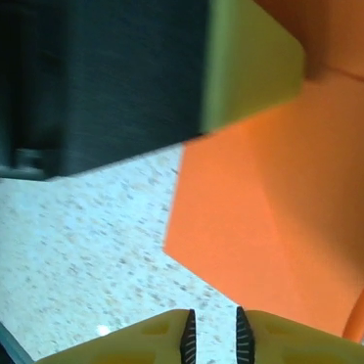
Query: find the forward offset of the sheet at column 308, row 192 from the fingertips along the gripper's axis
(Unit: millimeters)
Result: 50 mm
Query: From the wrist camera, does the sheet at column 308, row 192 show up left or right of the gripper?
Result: right
